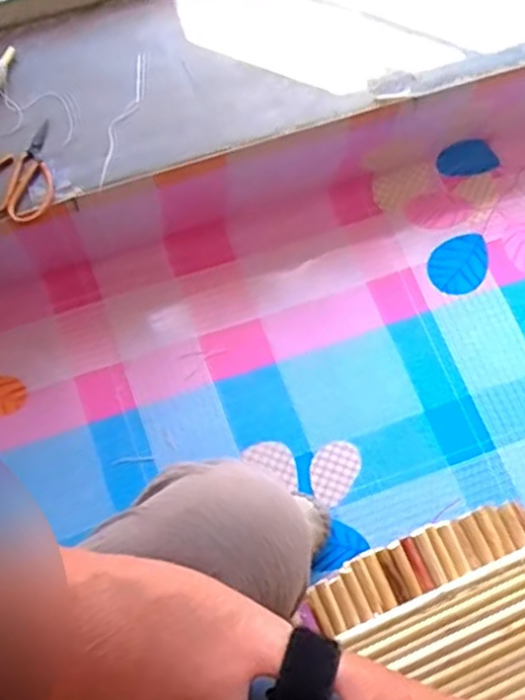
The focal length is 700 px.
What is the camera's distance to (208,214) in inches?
31.76

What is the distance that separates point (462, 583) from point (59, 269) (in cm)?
56.1

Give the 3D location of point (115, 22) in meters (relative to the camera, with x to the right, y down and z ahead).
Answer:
(-0.158, -0.351, 0.749)

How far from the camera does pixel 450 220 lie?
871 mm

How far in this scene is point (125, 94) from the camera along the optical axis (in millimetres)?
719

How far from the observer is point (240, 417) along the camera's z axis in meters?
0.79

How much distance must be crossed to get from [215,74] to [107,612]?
633 millimetres

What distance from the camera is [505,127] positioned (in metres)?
0.89

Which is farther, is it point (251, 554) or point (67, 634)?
point (251, 554)

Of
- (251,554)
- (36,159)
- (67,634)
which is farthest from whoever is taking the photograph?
(36,159)

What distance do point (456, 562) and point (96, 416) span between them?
46.2 centimetres

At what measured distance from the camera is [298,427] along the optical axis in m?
0.79

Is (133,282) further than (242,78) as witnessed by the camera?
Yes

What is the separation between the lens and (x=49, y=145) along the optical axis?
0.71 m

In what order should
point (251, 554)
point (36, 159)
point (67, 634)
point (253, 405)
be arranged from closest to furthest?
point (67, 634) < point (251, 554) < point (36, 159) < point (253, 405)

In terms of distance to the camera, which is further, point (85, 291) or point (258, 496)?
point (85, 291)

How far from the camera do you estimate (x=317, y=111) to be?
0.72 meters

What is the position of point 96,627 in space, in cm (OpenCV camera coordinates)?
(-6.3, 10.5, 25.8)

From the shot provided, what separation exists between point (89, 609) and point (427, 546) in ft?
0.98

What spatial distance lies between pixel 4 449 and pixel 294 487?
0.33 m

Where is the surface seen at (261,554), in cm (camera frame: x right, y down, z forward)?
(-0.1, 9.4, 31.8)

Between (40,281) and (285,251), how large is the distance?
30.2cm

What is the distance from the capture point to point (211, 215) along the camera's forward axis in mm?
809
